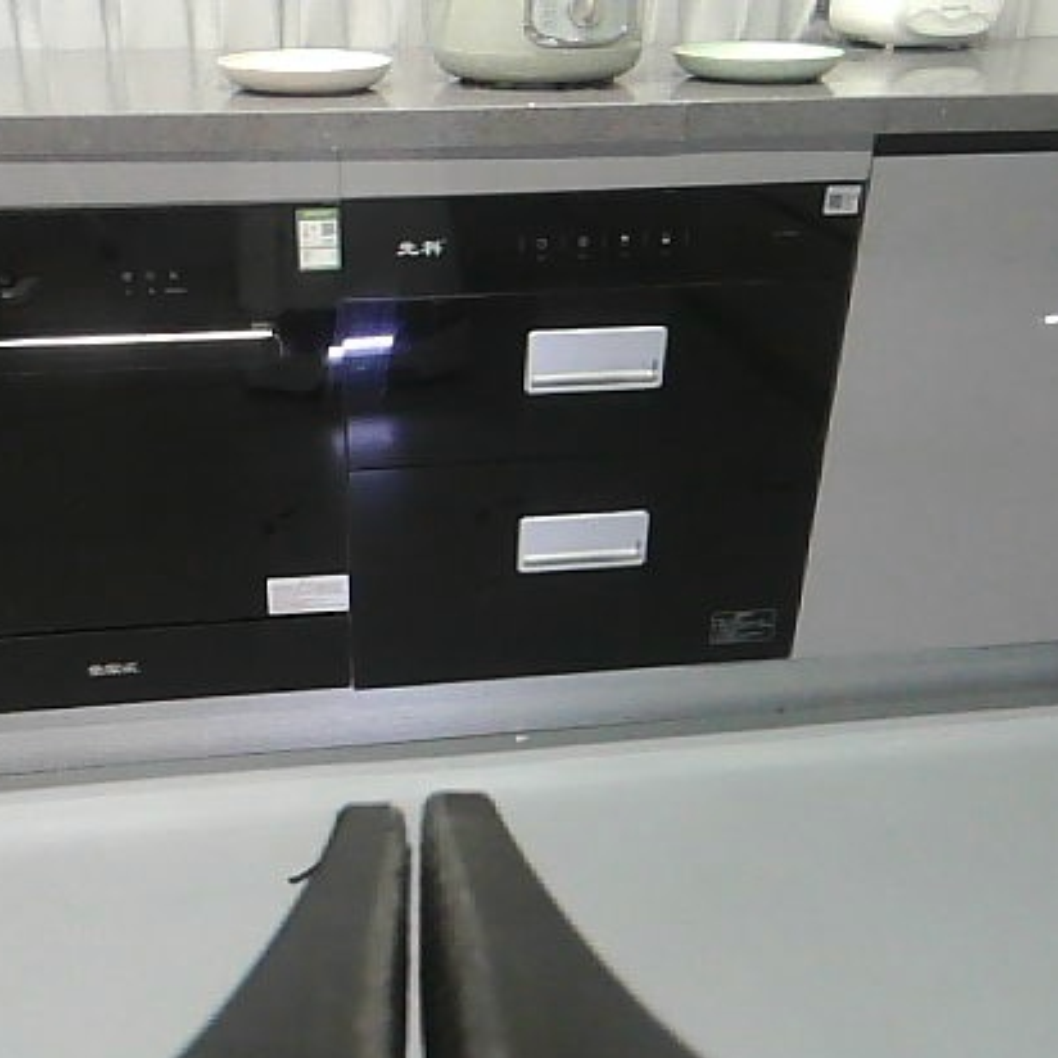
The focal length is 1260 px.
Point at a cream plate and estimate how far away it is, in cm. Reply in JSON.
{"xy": [728, 65], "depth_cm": 143.4}
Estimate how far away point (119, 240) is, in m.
1.326
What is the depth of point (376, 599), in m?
1.569
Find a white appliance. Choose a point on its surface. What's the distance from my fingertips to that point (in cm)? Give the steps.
Where the fingertips would meet: pixel (406, 877), depth ≈ 12.0 cm
White appliance: pixel (481, 39), depth ≈ 138.5 cm
Ahead = object depth - fingertip depth = 138.5 - 12.0 = 126.5 cm
Right of the fingertips ≈ 8.4 cm
Down from the fingertips ≈ -59.8 cm
Total distance = sqrt(ahead^2 + right^2 + down^2) = sqrt(126.5^2 + 8.4^2 + (-59.8)^2) = 140.2 cm
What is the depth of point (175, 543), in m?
1.494
